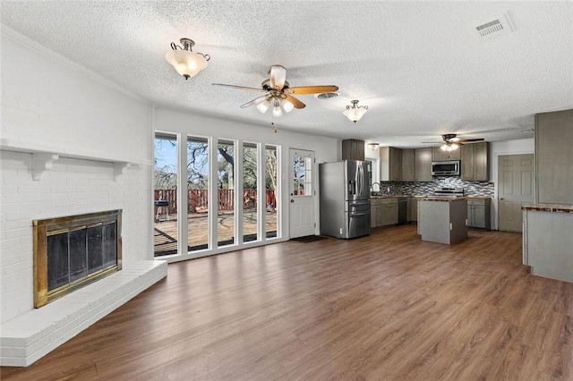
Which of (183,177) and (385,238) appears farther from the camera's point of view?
(385,238)

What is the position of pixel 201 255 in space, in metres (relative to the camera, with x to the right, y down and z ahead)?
(-1.43, 1.10, 4.76)

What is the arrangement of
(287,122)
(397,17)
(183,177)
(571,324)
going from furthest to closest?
(287,122) > (183,177) > (571,324) > (397,17)

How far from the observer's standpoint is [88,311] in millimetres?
2434

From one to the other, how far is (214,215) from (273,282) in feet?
6.26

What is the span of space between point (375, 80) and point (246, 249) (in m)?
3.64

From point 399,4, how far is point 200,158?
4030 mm

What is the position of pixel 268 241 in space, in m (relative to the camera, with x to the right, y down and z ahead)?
(-0.38, 1.04, 5.79)

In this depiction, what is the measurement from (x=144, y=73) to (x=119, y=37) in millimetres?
768

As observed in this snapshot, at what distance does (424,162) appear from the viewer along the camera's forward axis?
8.73 metres

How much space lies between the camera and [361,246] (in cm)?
559

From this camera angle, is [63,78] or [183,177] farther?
[183,177]

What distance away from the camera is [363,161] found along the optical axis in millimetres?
7078

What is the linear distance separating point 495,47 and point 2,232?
170 inches

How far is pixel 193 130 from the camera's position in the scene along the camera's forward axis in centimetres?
472

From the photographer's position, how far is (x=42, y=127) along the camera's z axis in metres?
2.53

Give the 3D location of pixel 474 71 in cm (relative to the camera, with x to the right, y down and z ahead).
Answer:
(197, -126, 296)

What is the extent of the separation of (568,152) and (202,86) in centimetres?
542

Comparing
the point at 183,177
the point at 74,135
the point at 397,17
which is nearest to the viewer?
the point at 397,17

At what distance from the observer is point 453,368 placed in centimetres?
184

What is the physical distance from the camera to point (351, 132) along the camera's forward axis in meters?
6.46

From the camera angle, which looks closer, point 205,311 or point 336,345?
point 336,345

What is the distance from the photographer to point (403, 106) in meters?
4.35
